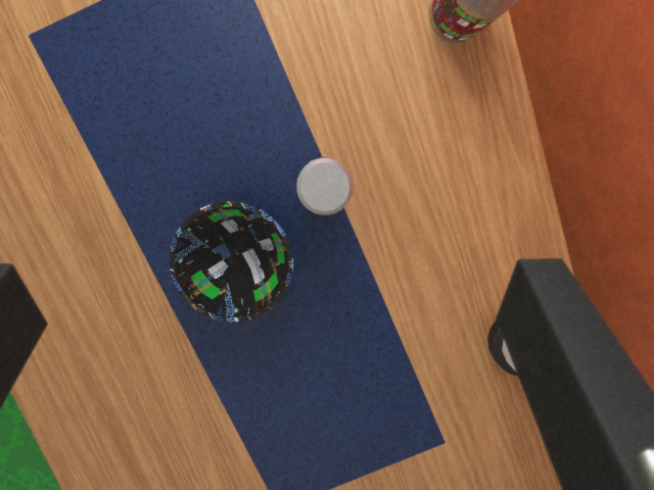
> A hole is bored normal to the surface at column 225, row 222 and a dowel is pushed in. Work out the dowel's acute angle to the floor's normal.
around 53°
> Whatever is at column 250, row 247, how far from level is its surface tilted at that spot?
around 0°
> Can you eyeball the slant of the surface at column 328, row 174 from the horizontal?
around 0°
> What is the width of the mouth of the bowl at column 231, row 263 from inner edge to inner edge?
around 5 inches
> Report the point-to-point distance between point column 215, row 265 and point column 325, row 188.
around 8 inches
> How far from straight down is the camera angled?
around 11°
